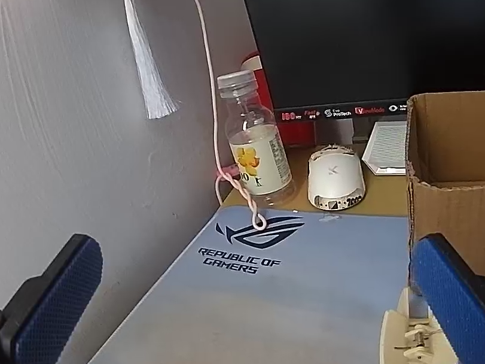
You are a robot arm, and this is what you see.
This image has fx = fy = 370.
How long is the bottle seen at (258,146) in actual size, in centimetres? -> 14.0 centimetres or so.
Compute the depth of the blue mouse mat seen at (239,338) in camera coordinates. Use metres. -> Its depth is about 0.251 metres.
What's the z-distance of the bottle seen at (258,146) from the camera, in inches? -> I'd say 15.2 inches.
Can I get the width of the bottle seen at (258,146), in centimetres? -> Somewhere near 5.5 centimetres.
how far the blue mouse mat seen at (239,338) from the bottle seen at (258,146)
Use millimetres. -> Approximately 196 millimetres.
